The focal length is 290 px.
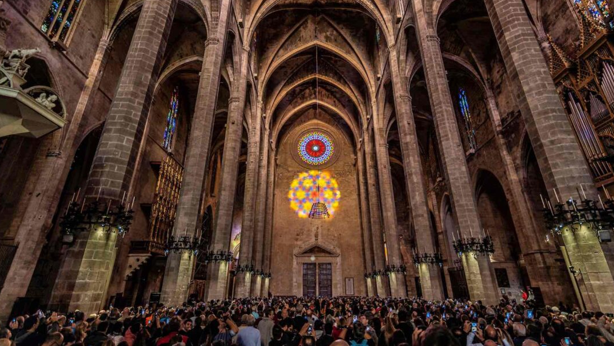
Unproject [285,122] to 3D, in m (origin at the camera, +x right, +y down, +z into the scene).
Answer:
(-2.41, -5.65, 32.53)

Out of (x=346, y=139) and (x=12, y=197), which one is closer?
(x=12, y=197)

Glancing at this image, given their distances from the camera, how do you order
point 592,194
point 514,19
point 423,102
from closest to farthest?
point 592,194 < point 514,19 < point 423,102

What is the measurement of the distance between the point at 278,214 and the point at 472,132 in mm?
18890

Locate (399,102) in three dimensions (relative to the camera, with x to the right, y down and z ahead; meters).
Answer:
(5.41, -4.13, 16.83)

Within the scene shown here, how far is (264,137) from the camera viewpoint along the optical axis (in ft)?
83.9

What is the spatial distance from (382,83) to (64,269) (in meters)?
21.2

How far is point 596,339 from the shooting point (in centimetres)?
325

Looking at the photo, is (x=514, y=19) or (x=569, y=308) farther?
(x=569, y=308)

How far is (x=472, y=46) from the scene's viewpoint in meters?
17.7

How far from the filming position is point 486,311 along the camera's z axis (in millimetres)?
6874

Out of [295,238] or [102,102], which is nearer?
[102,102]

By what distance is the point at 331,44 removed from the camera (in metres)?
24.7

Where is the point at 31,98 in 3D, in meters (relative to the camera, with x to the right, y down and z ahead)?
(-4.45, -1.20, 4.73)

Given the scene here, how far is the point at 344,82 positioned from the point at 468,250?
21821 mm

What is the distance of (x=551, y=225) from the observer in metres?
6.39

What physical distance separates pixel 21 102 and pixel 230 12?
482 inches

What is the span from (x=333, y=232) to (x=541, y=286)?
17448mm

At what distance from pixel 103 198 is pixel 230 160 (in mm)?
8701

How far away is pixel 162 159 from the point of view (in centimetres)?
1854

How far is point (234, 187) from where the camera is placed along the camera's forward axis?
14907 mm

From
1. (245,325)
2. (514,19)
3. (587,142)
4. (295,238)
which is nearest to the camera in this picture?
(245,325)

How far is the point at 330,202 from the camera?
3029 centimetres
